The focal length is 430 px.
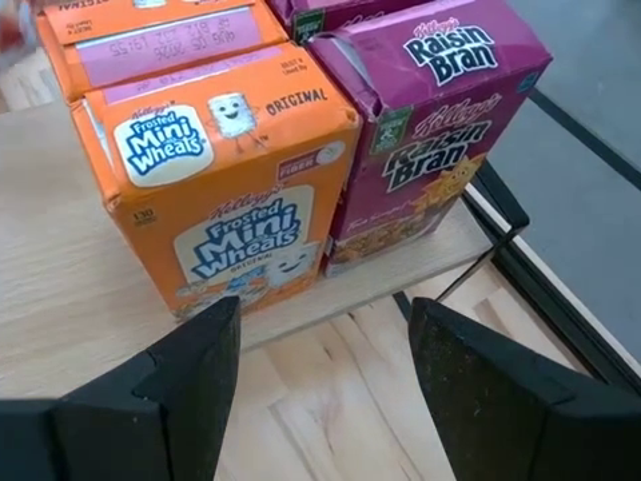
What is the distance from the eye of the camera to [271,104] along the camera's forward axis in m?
0.120

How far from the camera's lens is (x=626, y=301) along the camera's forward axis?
1373mm

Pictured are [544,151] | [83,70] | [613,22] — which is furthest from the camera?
[613,22]

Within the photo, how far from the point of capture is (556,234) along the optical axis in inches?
57.87

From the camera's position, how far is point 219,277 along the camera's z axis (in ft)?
0.541

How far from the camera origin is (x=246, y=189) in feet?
0.414

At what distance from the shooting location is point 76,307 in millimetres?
205

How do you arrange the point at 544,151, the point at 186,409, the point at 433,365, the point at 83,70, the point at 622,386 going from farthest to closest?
the point at 544,151 > the point at 622,386 > the point at 83,70 > the point at 433,365 > the point at 186,409

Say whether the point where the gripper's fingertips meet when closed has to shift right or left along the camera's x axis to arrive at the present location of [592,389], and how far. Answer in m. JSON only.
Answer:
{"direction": "right", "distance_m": 0.038}

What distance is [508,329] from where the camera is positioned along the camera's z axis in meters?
0.400

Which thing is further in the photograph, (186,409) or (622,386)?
(622,386)

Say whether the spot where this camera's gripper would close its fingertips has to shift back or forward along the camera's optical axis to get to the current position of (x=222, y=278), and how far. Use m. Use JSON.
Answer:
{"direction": "forward", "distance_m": 0.058}

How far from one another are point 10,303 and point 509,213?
0.259 metres

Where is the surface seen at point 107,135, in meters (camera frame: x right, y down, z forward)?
(-0.056, -0.028, 0.110)

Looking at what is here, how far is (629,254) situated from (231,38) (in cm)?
167.6

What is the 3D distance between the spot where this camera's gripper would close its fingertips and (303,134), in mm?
51

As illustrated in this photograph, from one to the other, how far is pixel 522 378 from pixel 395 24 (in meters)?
0.121

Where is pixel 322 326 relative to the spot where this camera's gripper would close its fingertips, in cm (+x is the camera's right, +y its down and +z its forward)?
(-0.1, 5.6, 26.8)

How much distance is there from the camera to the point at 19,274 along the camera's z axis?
21.0 centimetres

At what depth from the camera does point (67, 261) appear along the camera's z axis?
0.217 meters

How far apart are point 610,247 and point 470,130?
5.151 ft

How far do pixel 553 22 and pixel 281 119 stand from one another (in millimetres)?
2425

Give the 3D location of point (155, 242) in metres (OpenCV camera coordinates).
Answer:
(-0.050, 0.001, 0.126)

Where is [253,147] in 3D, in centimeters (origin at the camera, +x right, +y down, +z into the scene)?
(-1.8, -2.5, 11.6)

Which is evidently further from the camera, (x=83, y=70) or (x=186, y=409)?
(x=83, y=70)

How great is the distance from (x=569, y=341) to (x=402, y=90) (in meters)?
0.355

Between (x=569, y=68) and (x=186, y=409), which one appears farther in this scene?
(x=569, y=68)
